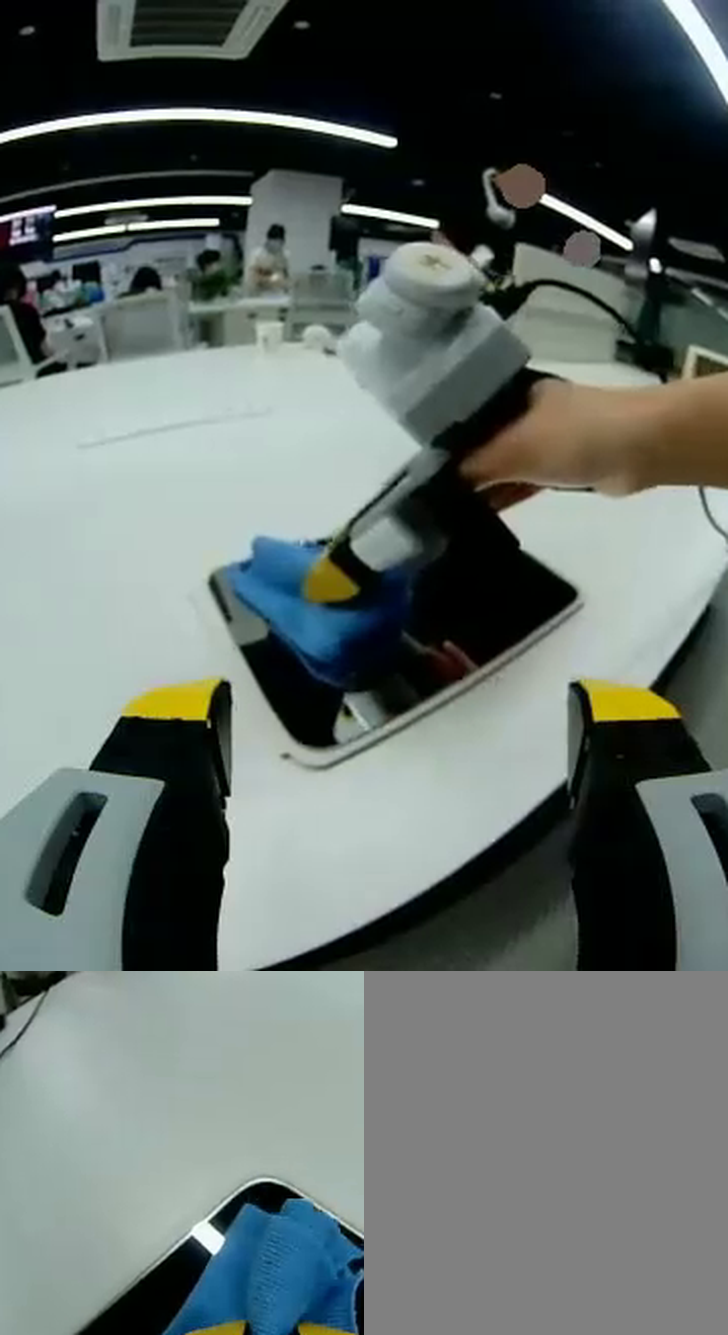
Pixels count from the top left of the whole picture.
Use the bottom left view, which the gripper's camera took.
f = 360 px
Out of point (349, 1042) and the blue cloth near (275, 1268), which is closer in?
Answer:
The blue cloth near (275, 1268) is nearer.
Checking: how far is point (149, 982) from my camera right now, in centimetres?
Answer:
Around 41.5 centimetres.
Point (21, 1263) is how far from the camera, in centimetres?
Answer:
It's about 18.7 centimetres away.
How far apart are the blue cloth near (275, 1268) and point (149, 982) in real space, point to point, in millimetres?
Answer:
405 millimetres
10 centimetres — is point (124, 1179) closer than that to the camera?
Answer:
No.
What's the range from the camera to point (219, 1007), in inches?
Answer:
Roughly 12.3 inches.
